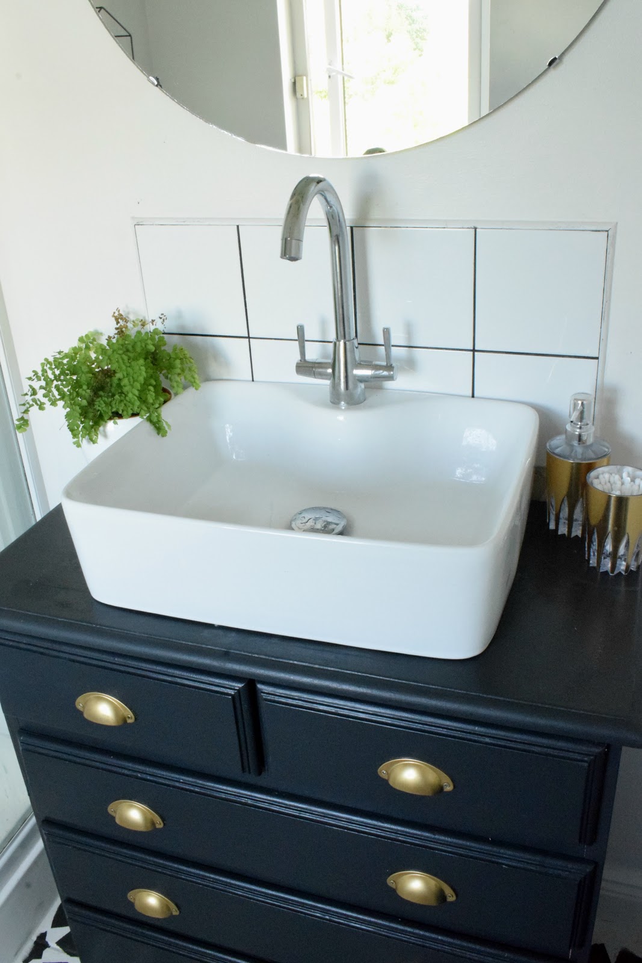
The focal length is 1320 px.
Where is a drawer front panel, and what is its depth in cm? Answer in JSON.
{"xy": [322, 850], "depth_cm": 146.4}
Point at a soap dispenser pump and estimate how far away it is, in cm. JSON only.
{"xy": [573, 466], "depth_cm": 147.6}
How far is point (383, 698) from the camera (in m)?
1.325
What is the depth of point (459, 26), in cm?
144.7
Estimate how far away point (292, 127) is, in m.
1.546
